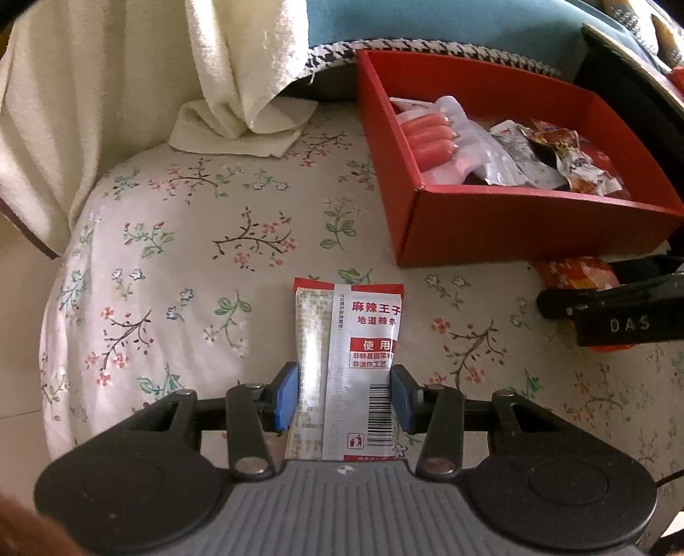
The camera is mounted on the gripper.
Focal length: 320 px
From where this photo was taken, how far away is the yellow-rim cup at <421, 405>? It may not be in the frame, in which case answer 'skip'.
skip

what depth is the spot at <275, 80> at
about 17.5 cm

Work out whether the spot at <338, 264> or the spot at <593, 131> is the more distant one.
the spot at <593, 131>

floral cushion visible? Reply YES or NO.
YES

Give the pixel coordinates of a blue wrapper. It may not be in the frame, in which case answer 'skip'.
skip

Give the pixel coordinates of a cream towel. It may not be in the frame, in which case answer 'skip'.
<240, 86>

